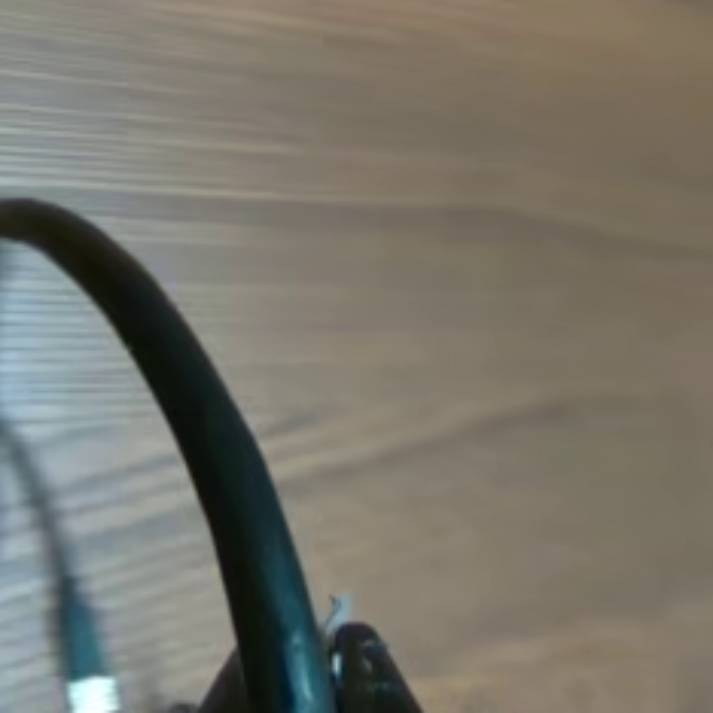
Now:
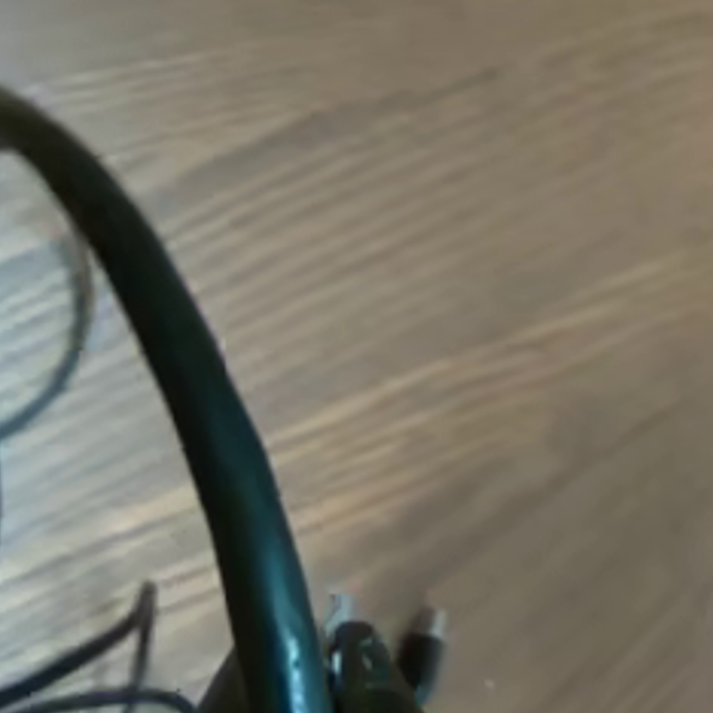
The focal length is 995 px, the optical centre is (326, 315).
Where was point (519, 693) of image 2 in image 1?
out of view
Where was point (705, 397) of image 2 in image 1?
out of view
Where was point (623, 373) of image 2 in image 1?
out of view
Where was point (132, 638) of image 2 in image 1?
out of view
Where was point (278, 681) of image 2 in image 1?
on the gripper
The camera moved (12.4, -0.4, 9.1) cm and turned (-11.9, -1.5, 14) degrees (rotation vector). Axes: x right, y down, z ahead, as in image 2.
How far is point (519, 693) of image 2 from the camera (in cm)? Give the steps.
Match in image 1: out of view, so can't triangulate
Depth ≈ 44.3 cm
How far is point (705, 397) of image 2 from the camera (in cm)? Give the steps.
Match in image 1: out of view, so can't triangulate
Depth ≈ 52.9 cm
